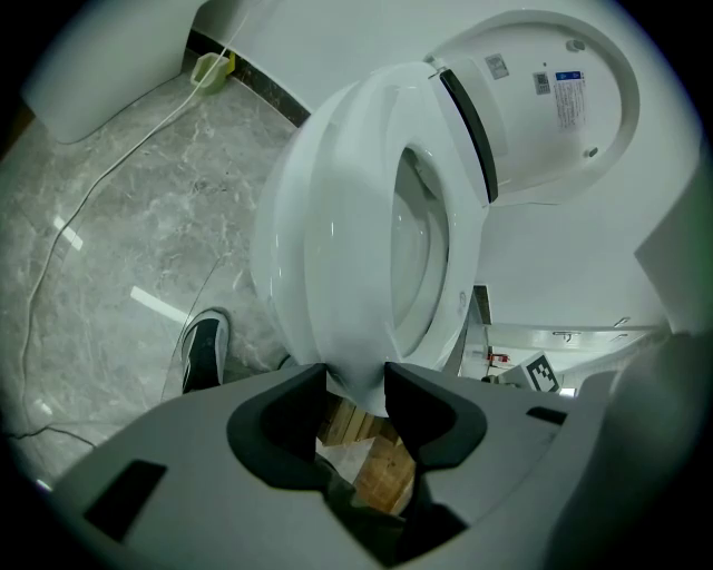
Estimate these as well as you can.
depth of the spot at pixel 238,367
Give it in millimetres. The spot at pixel 238,367 sits about 394mm away.
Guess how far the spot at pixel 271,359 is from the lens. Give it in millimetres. Close to 462mm.
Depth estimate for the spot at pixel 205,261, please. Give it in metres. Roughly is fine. Somewhere near 0.35m.
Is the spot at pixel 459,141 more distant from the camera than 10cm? Yes
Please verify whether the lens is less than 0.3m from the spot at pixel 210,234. No
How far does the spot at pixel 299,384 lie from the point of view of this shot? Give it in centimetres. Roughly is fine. Estimated at 7cm.
